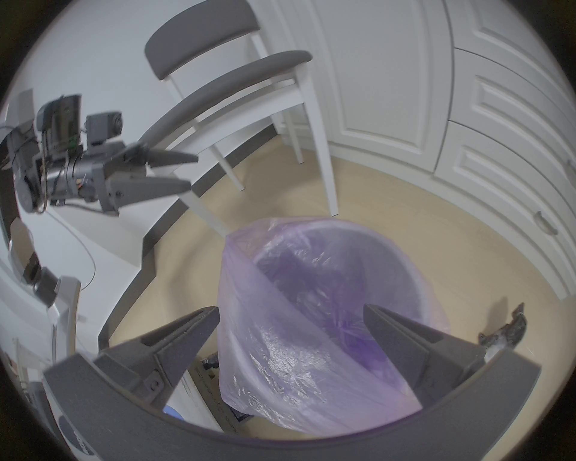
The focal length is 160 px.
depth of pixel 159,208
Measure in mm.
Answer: Roughly 774 millimetres from the viewpoint.
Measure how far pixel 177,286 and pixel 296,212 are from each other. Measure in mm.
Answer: Around 606 millimetres.
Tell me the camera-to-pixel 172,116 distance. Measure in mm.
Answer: Pixel 172,116 sits about 177 millimetres away.
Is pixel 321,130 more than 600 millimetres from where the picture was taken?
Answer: No
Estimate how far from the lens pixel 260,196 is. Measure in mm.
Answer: Close to 688 millimetres.
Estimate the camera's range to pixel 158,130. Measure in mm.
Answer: I'd say 182 millimetres.
